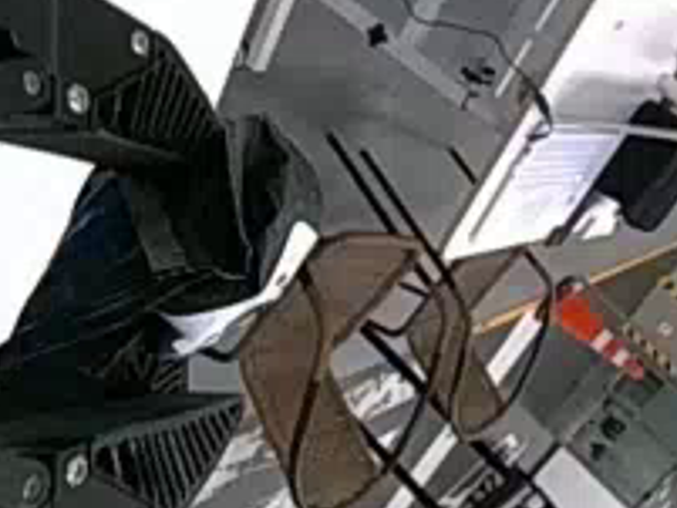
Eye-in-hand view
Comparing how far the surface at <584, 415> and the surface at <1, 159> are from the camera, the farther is the surface at <584, 415>.
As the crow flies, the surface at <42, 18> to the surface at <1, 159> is thirty-four centimetres.
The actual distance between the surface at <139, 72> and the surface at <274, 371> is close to one hundred forty-two centimetres.
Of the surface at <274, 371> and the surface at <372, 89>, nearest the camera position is the surface at <274, 371>.
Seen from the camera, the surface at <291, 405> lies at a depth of one hundred fifty-three centimetres.
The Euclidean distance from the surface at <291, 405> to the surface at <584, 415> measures seven hundred ninety-five centimetres.
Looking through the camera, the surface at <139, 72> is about eighteen centimetres away.
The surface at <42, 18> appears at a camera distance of sixteen centimetres.
